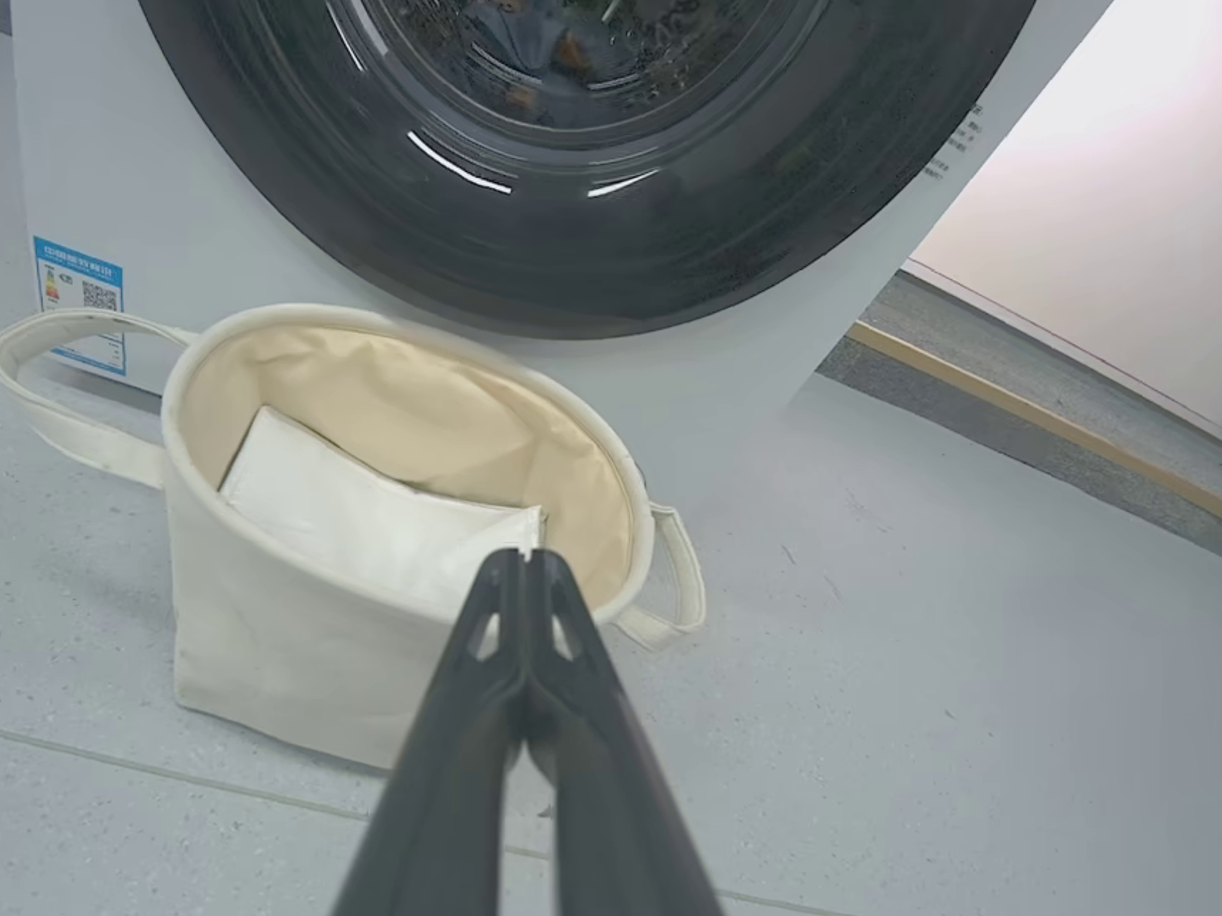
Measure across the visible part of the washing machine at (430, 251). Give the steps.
Real size ≈ 65.6 cm
Edges: (27, 251), (911, 251)
Size in the image = 911 - 27 = 884 px
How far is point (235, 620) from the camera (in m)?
0.39
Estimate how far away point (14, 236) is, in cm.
73.9
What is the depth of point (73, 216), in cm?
50.8
